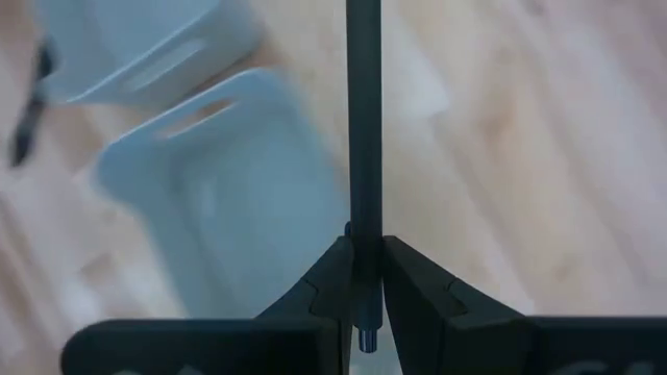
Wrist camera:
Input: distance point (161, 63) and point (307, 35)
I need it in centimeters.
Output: ~10.9 centimeters
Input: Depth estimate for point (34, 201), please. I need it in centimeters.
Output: ~30.6 centimeters
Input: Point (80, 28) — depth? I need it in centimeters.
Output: ~26.0 centimeters
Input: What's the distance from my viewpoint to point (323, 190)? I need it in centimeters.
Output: ~26.3 centimeters
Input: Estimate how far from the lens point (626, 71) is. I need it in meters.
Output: ~0.229 meters
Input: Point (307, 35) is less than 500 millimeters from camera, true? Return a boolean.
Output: True
